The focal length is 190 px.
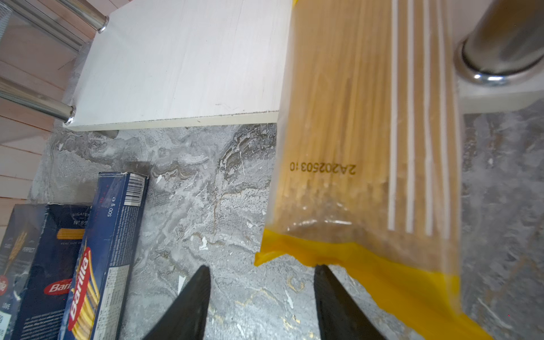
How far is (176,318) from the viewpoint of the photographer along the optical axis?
62 millimetres

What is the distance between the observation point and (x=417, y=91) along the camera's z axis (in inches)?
3.10

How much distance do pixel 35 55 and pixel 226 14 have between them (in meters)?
0.71

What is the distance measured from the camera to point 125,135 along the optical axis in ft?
1.10

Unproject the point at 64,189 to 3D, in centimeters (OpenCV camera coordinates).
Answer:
(-40.2, 4.4, 39.2)

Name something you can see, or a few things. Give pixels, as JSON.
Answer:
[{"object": "chrome leg", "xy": [497, 41]}]

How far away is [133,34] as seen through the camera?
0.874ft

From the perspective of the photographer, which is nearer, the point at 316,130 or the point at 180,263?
the point at 316,130

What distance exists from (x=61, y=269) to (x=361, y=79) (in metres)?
0.37

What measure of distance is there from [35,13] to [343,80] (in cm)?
84.8

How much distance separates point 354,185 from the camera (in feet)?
0.24

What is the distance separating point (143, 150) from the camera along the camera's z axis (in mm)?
301

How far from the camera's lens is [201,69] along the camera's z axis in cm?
18.1

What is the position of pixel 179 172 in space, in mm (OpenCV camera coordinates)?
(-105, 8, 253)

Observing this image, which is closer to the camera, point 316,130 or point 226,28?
point 316,130

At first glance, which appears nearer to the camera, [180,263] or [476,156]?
[476,156]

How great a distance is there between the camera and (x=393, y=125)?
0.08 metres

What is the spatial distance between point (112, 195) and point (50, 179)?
1.138 feet
